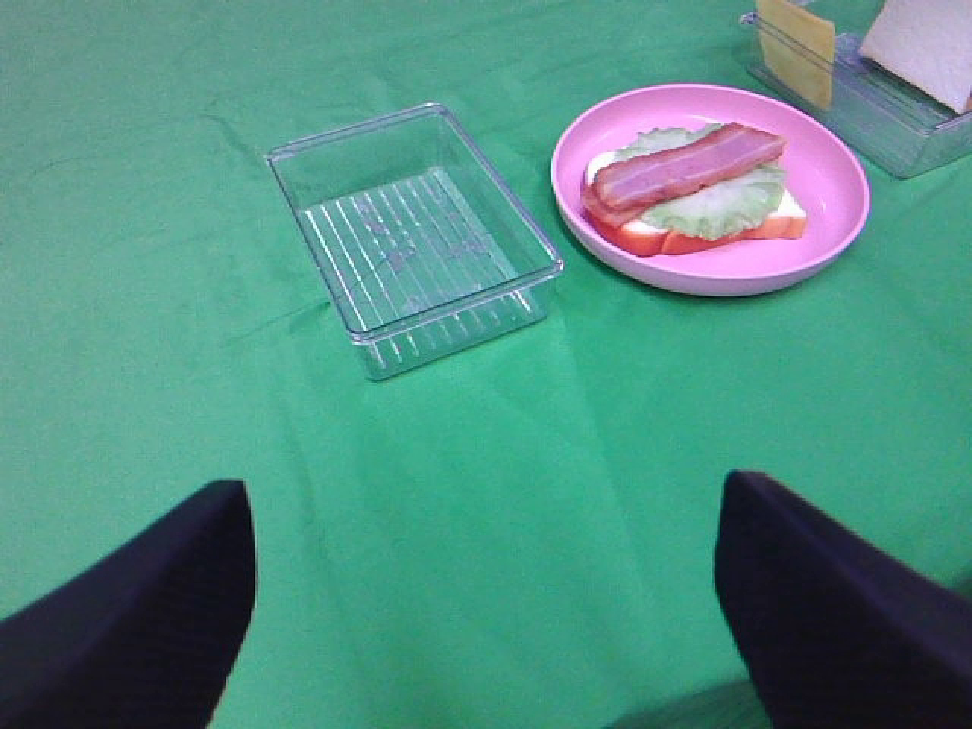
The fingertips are 24 cm off the table.
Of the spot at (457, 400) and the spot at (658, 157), the spot at (457, 400) is lower.
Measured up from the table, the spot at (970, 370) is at 0 cm.
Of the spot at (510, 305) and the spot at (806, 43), the spot at (806, 43) is higher.
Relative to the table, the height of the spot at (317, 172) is 2 cm.
